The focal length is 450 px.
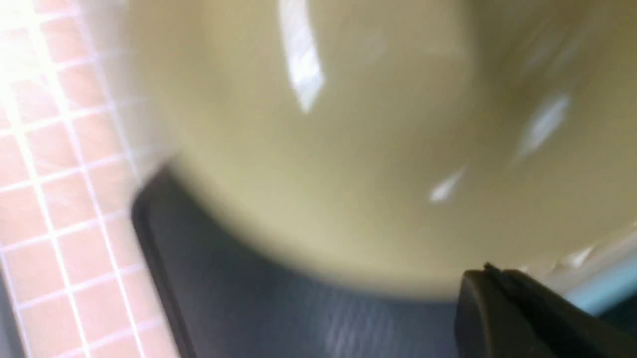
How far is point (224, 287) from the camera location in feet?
1.303

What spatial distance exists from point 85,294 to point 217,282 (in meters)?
0.105

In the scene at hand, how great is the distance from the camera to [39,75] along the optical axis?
15.57 inches

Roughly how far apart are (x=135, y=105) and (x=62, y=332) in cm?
20.0

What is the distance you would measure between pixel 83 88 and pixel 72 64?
24 millimetres

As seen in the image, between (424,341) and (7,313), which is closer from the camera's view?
(7,313)

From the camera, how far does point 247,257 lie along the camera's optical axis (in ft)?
1.332

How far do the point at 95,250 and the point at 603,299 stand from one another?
45.8 cm

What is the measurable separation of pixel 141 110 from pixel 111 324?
0.613 ft

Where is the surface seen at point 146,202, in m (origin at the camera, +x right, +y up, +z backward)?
(-0.157, -0.013, -0.392)

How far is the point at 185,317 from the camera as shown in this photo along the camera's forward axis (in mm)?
385

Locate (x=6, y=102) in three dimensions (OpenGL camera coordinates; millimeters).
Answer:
(-274, 73, -385)

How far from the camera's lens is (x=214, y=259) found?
39.9cm

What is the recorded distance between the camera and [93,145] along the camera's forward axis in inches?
15.54

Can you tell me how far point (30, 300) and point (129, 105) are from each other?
0.181 meters

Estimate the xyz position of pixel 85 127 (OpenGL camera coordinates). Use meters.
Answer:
(-0.211, 0.053, -0.396)

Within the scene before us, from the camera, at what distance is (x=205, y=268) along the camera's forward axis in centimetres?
39.6

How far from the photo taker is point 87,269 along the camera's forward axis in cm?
37.5

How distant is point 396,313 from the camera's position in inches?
16.95
